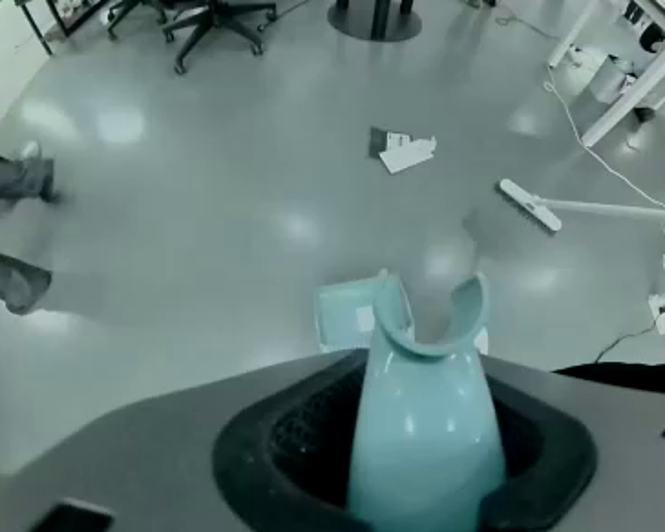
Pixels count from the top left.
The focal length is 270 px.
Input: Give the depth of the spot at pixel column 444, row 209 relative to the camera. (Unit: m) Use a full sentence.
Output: The range from the camera to the spot at pixel column 444, row 209 is 0.948 m.
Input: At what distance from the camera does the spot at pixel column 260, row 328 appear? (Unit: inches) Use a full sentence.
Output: Looking through the camera, the spot at pixel column 260, row 328 is about 34.6 in away.
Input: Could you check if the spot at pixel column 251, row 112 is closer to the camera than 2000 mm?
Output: Yes.
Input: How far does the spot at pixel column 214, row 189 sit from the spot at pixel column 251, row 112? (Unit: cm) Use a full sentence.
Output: The distance of the spot at pixel column 251, row 112 from the spot at pixel column 214, row 189 is about 39.7 cm.
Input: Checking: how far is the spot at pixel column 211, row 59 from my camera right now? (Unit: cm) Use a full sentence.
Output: The spot at pixel column 211, row 59 sits 123.0 cm from the camera.
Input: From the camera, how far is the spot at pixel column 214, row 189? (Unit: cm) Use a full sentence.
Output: From where the picture was taken, the spot at pixel column 214, row 189 is about 101.2 cm away.
